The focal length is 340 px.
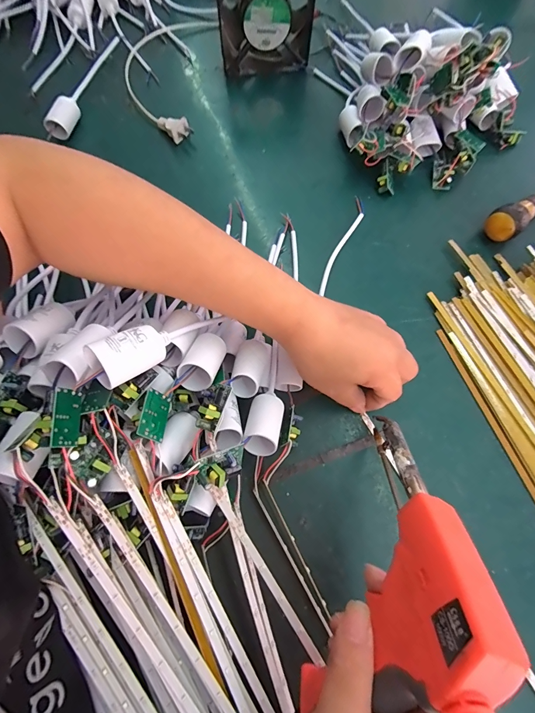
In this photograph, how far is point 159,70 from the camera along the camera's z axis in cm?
49.0

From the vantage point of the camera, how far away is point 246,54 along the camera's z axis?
1.541 feet

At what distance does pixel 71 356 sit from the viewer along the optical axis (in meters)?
0.209

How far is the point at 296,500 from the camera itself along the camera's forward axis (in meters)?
0.297

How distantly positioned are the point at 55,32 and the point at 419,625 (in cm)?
78.7

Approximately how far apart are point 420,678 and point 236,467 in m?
0.141

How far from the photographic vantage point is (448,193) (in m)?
0.418

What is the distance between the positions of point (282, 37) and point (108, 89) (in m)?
0.248

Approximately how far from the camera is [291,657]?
242 millimetres

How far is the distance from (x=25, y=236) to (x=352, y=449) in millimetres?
299

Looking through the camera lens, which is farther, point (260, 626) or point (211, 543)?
point (211, 543)

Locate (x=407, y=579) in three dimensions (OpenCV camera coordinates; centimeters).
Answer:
(7.4, 11.8, 17.8)

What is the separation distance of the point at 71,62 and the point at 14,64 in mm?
86

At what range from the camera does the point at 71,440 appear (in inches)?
8.11

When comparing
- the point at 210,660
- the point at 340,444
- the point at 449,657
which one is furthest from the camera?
the point at 340,444

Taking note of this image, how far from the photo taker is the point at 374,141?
38.6cm

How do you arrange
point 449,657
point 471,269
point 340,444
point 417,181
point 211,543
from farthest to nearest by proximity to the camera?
1. point 417,181
2. point 471,269
3. point 340,444
4. point 211,543
5. point 449,657

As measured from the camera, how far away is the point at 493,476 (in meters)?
0.307

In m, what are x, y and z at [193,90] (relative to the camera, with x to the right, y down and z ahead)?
(-0.106, -0.380, 0.483)

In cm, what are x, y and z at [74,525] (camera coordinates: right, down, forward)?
(-12.2, 10.7, 21.3)

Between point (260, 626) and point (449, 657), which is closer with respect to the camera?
point (449, 657)

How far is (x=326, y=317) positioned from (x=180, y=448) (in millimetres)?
144
